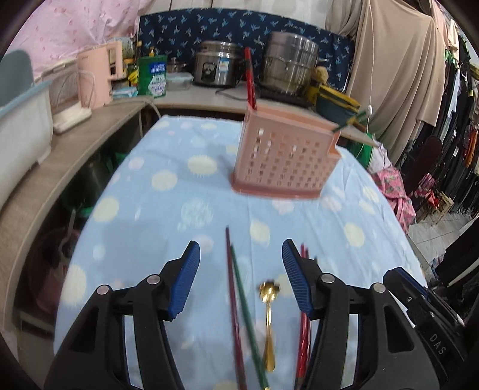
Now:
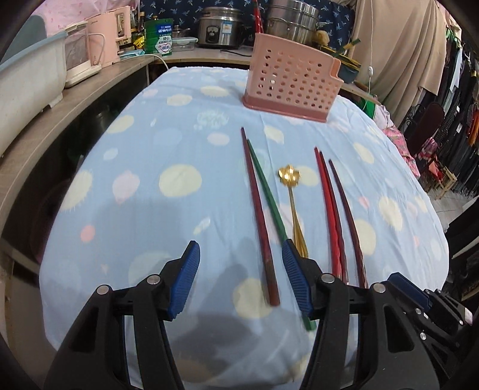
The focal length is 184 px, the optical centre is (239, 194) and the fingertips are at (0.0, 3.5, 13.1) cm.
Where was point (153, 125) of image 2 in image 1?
[137, 218]
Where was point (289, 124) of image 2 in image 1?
[277, 214]
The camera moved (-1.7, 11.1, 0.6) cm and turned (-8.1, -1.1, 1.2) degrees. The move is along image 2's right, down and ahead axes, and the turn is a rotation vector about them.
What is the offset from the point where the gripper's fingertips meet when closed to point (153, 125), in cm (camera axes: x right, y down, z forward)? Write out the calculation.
In image 1: (137, 218)
Lens distortion: too large to triangulate
Depth ≈ 24.7 cm
Right of the camera ≈ -13.3 cm
Down from the camera ≈ -10.5 cm
From the fingertips = (right, down, depth) − fingertips = (-13.3, -10.5, 24.7) − (0.0, 3.5, 13.1) = (-13.3, -14.0, 11.6) cm
Between the fingers? no
